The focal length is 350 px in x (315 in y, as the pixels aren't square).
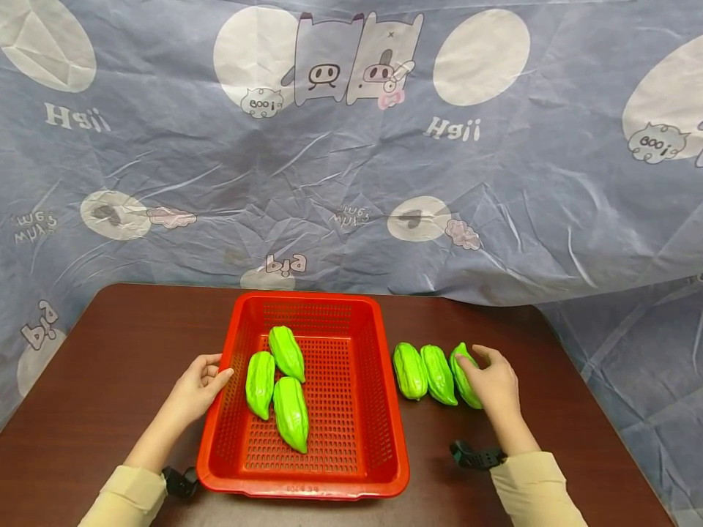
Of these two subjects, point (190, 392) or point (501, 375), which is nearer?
point (190, 392)

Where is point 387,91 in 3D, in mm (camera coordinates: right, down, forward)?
(56, -301, 559)

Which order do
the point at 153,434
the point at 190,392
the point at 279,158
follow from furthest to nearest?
the point at 279,158
the point at 190,392
the point at 153,434

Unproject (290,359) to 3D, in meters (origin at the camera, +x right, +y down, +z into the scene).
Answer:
(-0.107, 0.189, 0.604)

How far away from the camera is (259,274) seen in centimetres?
82.2

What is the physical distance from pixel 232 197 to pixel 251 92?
22.7 cm

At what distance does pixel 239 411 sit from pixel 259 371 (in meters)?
0.074

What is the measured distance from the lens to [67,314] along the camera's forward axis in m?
0.651

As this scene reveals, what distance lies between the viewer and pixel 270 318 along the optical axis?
67.0 centimetres

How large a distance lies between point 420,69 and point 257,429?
0.678m

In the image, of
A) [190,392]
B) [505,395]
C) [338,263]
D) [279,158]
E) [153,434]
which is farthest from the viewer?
[338,263]

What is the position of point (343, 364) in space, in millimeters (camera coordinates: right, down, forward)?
(-17, 215, 662)

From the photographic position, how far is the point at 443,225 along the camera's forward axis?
76.7 centimetres

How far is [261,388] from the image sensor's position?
553mm

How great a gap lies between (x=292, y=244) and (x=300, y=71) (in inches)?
15.40

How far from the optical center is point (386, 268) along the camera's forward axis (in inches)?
34.50

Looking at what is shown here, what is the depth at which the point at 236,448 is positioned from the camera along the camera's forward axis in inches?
19.78

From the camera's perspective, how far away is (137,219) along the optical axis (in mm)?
662

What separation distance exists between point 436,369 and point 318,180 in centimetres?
43.9

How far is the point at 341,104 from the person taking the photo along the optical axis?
1.814 feet

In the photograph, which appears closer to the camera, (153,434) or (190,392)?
(153,434)

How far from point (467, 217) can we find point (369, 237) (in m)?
0.203

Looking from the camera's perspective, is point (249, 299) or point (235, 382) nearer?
point (235, 382)
